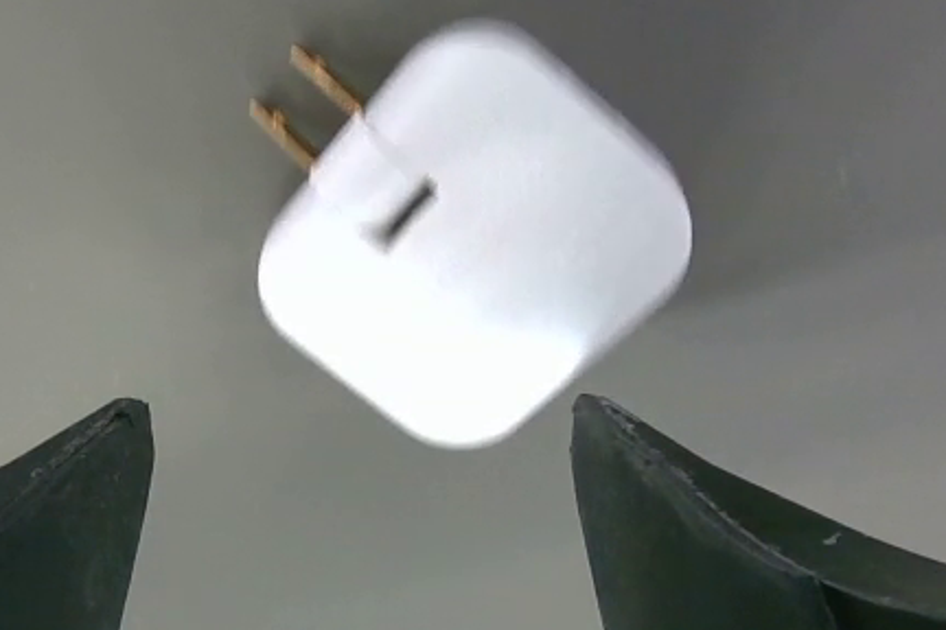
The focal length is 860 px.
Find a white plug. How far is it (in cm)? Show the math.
Pixel: (485, 230)
Edges: (313, 357), (572, 72)
Size in pixels = sqrt((572 - 313)**2 + (357 - 72)**2) = 385 px
Physical size ~ 6.7 cm
Distance from the camera = focal length * physical size / size in pixels = 860 * 6.7 / 385 = 15.0 cm
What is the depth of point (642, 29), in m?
0.138
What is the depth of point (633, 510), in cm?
11.4
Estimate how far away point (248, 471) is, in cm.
19.5
